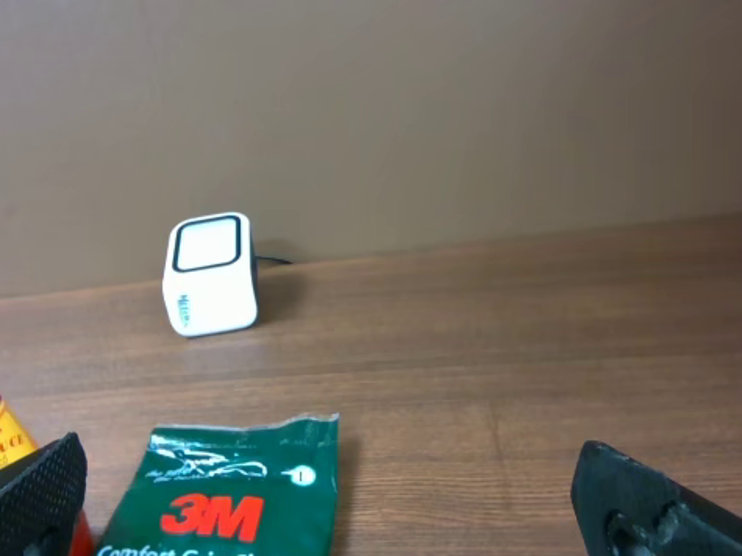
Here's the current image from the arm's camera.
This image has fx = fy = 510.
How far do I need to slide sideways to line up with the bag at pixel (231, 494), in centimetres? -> left by 6.0 centimetres
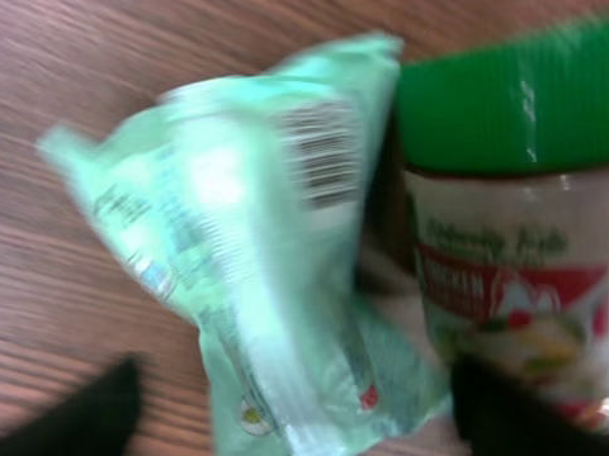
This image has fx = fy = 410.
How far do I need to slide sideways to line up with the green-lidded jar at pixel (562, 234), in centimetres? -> right by 5.2 centimetres
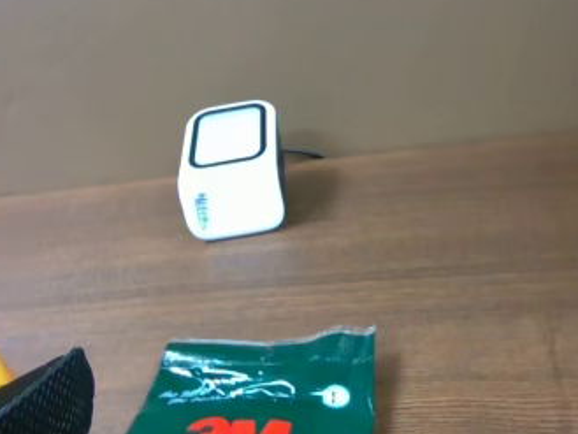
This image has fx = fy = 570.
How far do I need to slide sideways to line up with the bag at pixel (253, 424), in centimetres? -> left by 6.1 centimetres
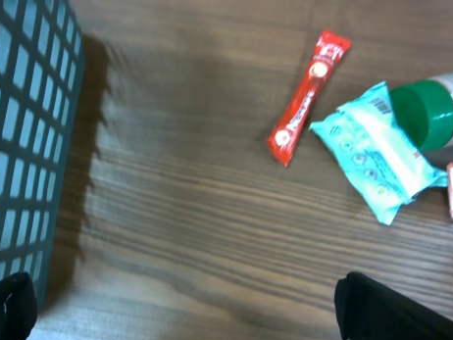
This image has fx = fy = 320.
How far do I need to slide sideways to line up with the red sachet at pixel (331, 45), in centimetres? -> right by 15.2 centimetres
